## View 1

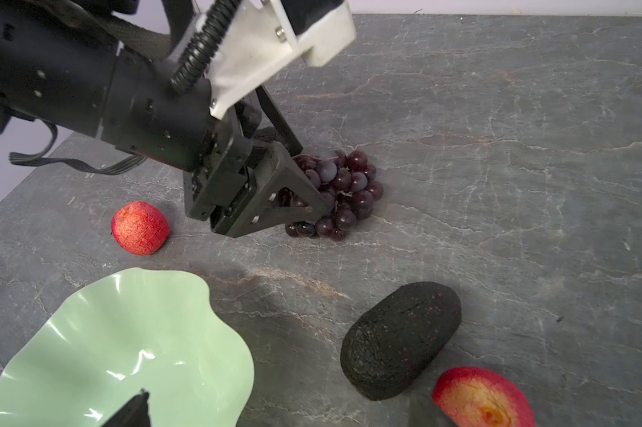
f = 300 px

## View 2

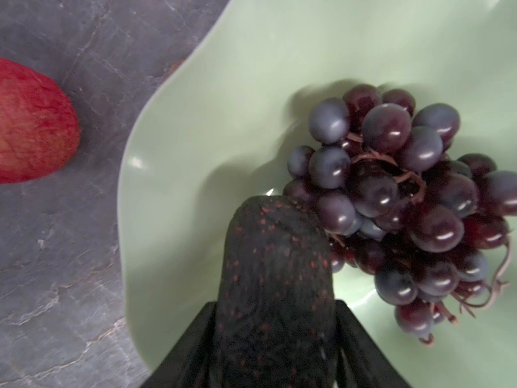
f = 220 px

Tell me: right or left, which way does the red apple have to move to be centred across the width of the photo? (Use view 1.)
left
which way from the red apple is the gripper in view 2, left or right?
right
